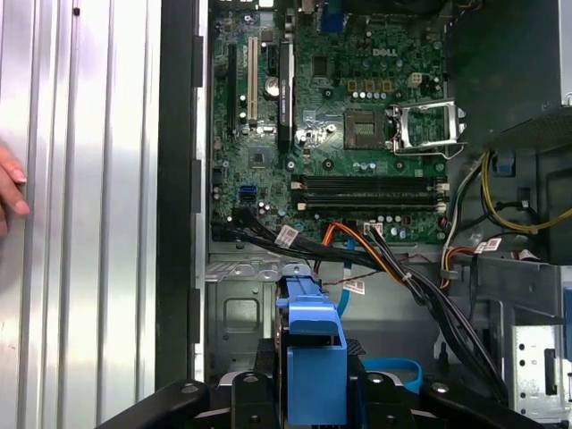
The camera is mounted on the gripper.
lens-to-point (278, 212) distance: 14.2 inches
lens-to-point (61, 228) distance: 14.8 inches
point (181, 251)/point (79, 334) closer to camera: point (181, 251)
